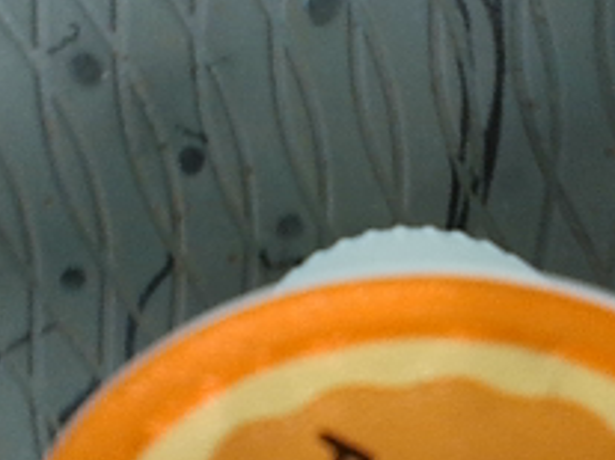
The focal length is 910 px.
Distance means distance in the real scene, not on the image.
Q1. How distant is the spot at [527, 146] from the spot at [283, 7]?
A1. 3 cm

Q2. How far away from the viewer does the spot at [444, 173] sit?
A2. 12 cm

Q3. Where along the depth axis is the spot at [283, 7], counting from the camera?
A3. 11 cm

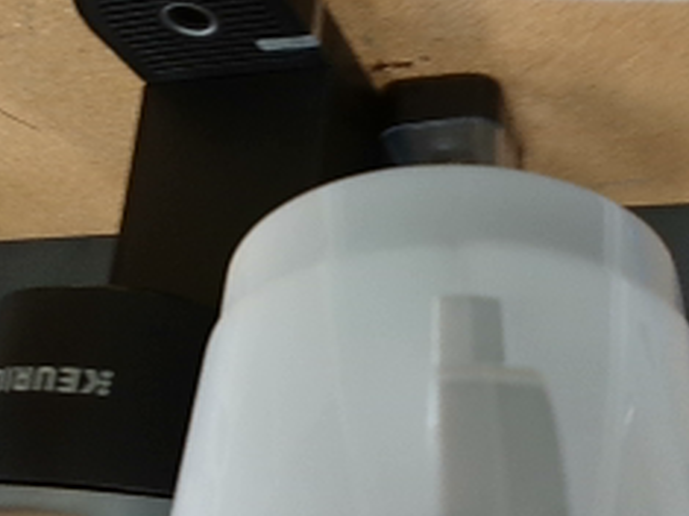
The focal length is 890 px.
Q4. How distant is the spot at [168, 4] from the spot at [321, 162]?
A4. 11 cm

Q5. How far away from the viewer does the spot at [168, 4] sit?
A5. 47 cm

Q6. Where along the depth axis is the spot at [444, 39], counting from the camera?
A6. 52 cm

